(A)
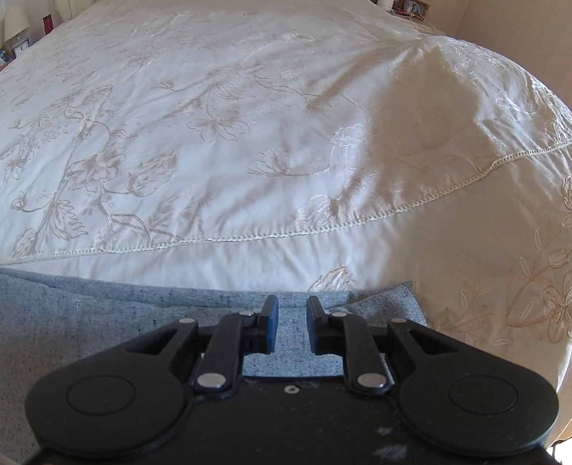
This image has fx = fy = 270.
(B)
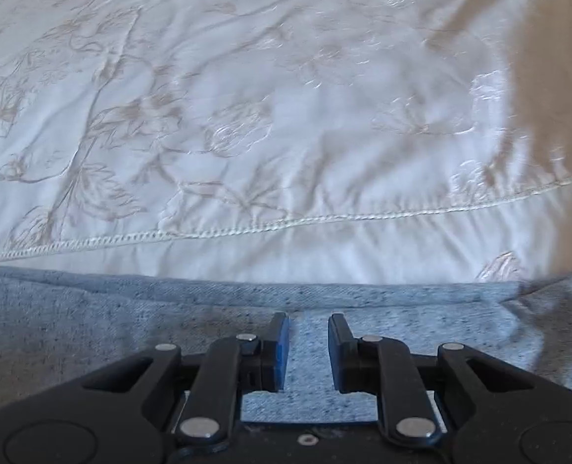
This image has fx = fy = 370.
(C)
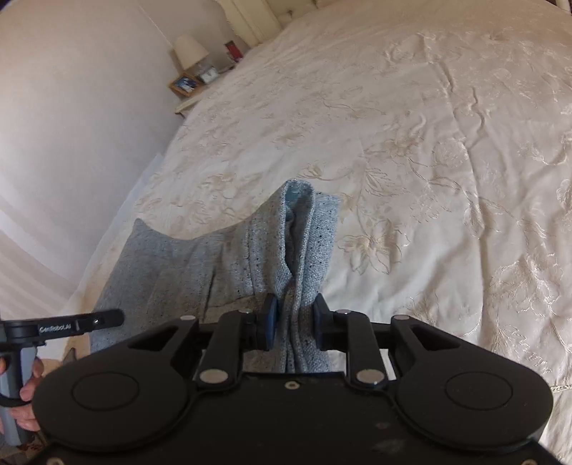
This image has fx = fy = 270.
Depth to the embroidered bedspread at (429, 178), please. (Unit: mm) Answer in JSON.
{"value_mm": 300}
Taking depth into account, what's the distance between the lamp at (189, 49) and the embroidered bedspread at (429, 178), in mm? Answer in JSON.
{"value_mm": 1898}
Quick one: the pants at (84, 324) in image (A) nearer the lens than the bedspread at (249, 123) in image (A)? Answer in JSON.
{"value": true}
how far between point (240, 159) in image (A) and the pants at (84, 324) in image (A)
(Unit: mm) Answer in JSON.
{"value_mm": 200}
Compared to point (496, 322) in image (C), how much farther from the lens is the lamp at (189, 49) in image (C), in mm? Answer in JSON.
{"value_mm": 1234}
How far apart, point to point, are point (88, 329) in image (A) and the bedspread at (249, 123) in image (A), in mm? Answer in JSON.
{"value_mm": 257}
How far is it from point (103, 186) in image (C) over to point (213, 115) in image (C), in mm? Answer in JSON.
{"value_mm": 947}
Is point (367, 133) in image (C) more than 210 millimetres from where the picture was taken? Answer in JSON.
{"value": true}
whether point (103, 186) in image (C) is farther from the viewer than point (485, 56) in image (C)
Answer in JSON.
{"value": true}
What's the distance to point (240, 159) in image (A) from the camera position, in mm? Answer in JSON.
{"value_mm": 254}
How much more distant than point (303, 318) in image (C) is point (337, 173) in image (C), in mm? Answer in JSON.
{"value_mm": 240}
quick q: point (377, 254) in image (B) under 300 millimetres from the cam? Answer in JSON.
{"value": true}
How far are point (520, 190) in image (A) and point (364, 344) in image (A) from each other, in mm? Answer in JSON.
{"value_mm": 238}
